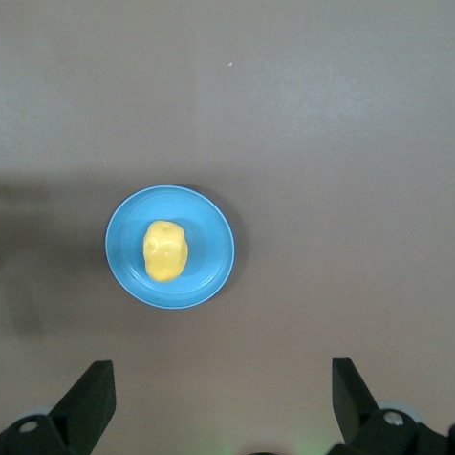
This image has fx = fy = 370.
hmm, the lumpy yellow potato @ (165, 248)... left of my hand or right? Left
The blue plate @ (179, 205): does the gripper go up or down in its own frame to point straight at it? Up
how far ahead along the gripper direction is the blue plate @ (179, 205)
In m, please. 0.410 m
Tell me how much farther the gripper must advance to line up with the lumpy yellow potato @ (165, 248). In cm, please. 37.4 cm
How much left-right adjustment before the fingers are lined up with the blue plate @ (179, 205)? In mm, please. Left by 90 mm
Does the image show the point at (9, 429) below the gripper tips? Yes
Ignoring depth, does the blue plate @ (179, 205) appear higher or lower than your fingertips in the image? Higher
